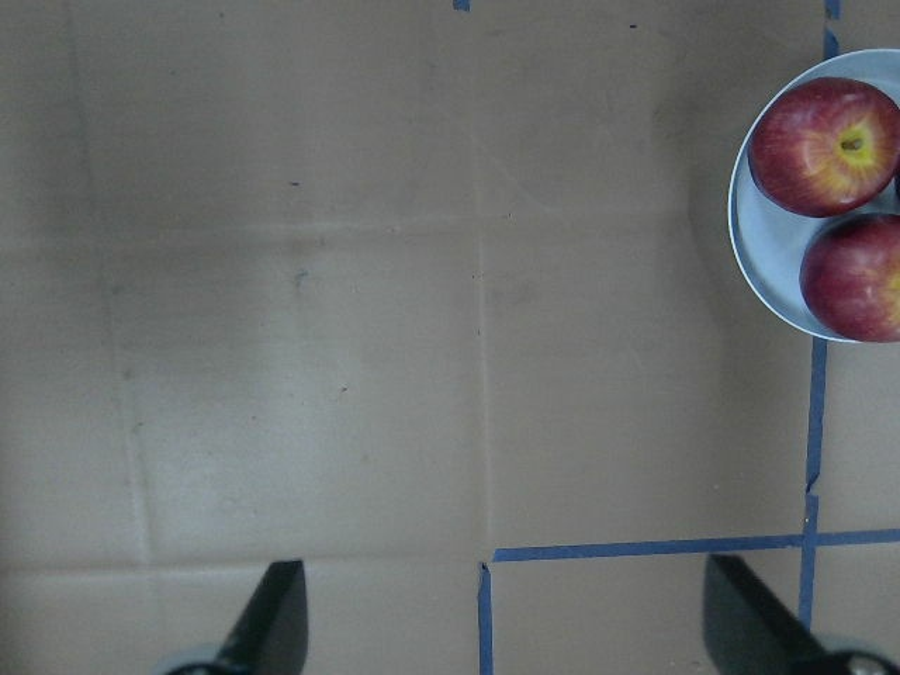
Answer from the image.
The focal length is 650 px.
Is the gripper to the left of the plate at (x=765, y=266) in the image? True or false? true
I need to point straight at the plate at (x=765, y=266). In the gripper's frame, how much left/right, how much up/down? right 7.6 inches and up 3.1 inches
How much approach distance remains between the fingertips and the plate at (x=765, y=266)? 11.3 inches
